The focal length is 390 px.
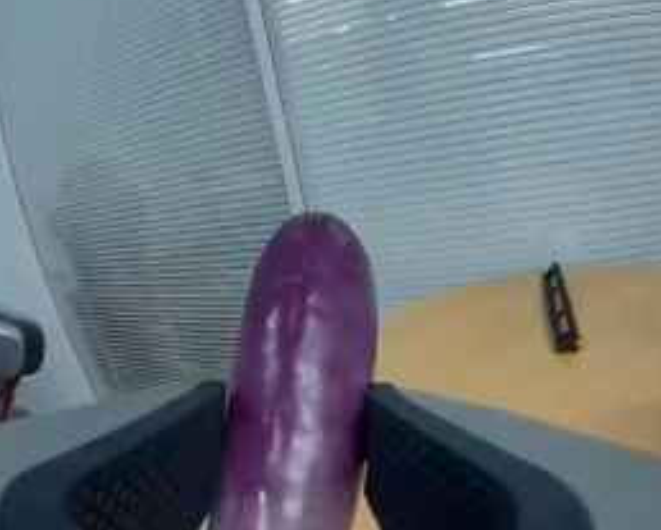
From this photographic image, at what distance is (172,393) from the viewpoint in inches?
3.70

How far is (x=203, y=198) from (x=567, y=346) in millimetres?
869

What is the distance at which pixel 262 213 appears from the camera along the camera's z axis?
37.45 inches

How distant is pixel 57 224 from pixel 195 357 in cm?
68.2

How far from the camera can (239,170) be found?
92.0 centimetres

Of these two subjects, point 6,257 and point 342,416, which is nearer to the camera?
point 342,416

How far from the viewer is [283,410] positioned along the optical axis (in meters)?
0.104

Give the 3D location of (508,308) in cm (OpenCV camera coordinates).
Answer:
(32.4, 8.5, 68.5)

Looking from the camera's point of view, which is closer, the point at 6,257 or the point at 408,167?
the point at 408,167

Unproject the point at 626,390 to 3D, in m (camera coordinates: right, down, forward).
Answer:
(0.375, 0.171, 0.432)

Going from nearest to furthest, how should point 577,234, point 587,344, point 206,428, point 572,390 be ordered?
point 206,428
point 572,390
point 587,344
point 577,234

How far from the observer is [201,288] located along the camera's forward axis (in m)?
1.100

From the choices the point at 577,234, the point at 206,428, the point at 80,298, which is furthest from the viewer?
the point at 80,298

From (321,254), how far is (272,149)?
2.680 feet

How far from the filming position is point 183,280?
3.636 ft

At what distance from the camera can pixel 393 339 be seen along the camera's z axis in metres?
0.685

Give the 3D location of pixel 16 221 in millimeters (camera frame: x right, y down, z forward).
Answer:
(-1229, -132, 1243)

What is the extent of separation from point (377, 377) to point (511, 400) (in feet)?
0.645

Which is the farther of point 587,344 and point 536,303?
point 536,303

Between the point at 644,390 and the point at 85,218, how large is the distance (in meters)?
1.424

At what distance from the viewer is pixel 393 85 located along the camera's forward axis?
0.740m

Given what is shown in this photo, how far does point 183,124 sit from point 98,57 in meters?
0.357

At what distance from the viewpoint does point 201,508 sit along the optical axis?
9.6 centimetres
